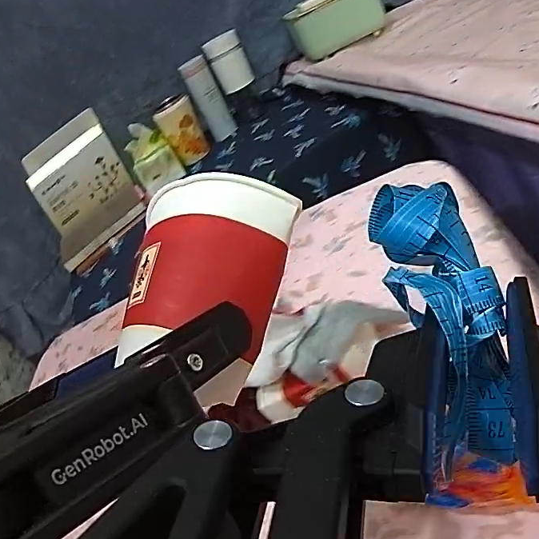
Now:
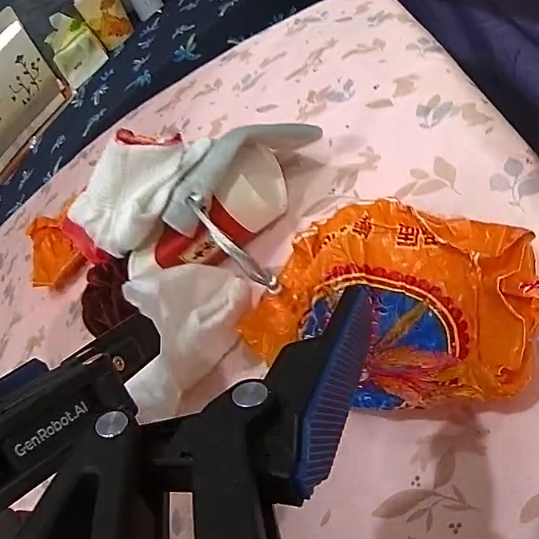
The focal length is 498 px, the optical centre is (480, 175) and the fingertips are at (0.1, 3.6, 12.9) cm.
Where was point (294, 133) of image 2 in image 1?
[393, 315]
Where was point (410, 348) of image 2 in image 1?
[475, 470]
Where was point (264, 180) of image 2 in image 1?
[368, 345]
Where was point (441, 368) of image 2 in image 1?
[495, 483]
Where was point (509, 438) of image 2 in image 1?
[537, 527]
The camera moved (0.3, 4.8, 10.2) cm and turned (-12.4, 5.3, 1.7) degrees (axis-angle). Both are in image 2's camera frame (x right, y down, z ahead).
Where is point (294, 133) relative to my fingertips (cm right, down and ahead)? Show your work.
Match in image 1: (393, 315)
Lens distortion: too large to triangulate
Depth by eye ≈ 22.9 cm
Right of the camera ≈ -9.0 cm
Down from the camera ≈ -2.0 cm
Offset = (right, down, depth) − fingertips = (-9.0, -2.0, 22.9) − (0.1, 3.6, 12.9) = (-9.1, -5.6, 10.0) cm
Between the fingers? no
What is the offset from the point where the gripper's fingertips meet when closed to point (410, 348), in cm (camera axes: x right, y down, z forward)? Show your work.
Match in image 1: (475, 470)
Lens distortion: too large to triangulate
Depth by eye ≈ 17.8 cm
Right of the camera ≈ -2.6 cm
Down from the camera ≈ 6.5 cm
Offset = (right, down, depth) − fingertips = (-2.6, 6.5, 17.8) − (0.1, 3.6, 12.9) = (-2.7, 2.9, 4.9) cm
Between the fingers? no
